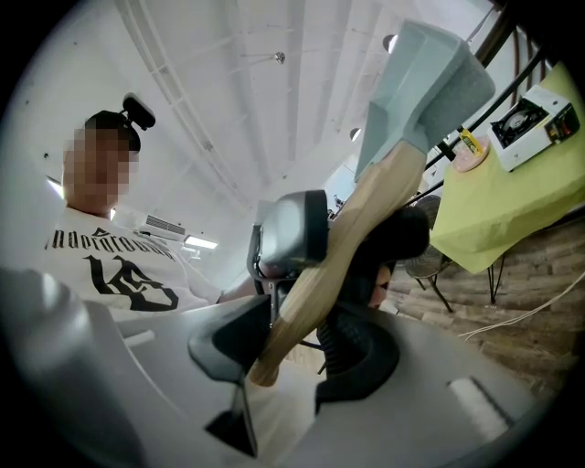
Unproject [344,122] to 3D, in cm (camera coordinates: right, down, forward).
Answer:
(223.7, -486.4, 513.0)

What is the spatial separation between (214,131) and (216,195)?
147.5cm

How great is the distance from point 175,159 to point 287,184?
3.861 meters

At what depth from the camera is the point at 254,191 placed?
4.504 meters

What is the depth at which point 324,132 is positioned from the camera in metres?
4.967

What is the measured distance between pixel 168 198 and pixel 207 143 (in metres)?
1.260

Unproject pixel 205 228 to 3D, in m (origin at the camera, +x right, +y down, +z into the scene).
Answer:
(-2.479, -0.038, 3.444)

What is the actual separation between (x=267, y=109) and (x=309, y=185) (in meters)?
3.087

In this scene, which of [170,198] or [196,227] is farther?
[196,227]

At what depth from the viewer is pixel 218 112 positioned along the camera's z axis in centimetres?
184.2

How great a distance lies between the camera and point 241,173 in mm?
3457

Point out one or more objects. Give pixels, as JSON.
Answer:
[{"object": "handle", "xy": [338, 264]}, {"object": "pan", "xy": [425, 81]}]

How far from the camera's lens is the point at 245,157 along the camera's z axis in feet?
10.446

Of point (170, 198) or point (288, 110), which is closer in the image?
point (170, 198)

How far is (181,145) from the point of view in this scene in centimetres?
157.1

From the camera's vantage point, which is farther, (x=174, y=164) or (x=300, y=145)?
(x=300, y=145)

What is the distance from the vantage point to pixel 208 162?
2226 mm

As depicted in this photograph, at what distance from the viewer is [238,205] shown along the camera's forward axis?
13.301 feet
